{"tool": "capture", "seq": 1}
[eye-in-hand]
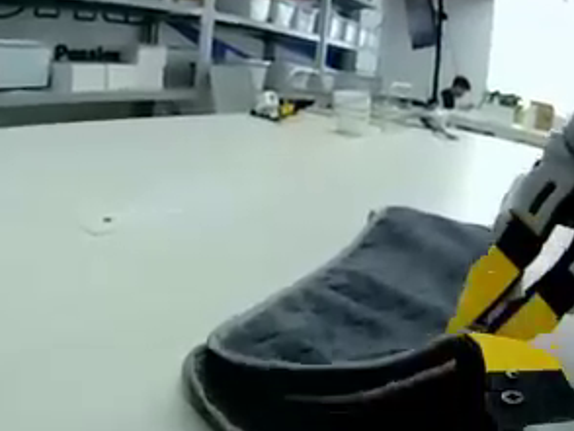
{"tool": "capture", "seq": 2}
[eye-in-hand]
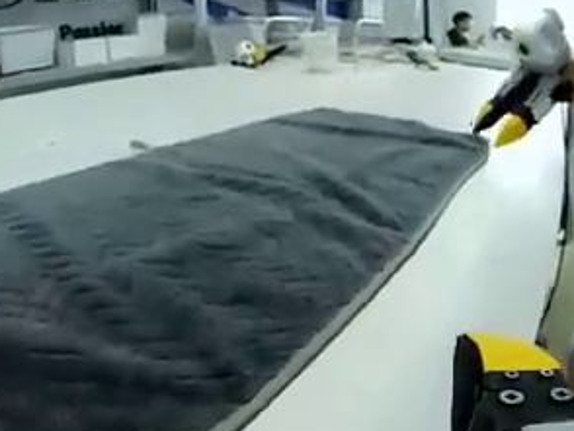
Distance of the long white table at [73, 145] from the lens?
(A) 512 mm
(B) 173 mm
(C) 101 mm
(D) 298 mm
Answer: (A)
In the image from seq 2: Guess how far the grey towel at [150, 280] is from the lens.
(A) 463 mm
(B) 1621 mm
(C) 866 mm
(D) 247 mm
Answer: (D)
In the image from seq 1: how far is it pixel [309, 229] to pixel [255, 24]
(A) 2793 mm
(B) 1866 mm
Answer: (A)
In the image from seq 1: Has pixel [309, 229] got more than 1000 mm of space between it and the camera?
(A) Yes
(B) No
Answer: (B)
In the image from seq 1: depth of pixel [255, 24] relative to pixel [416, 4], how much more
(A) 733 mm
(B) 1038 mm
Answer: (A)
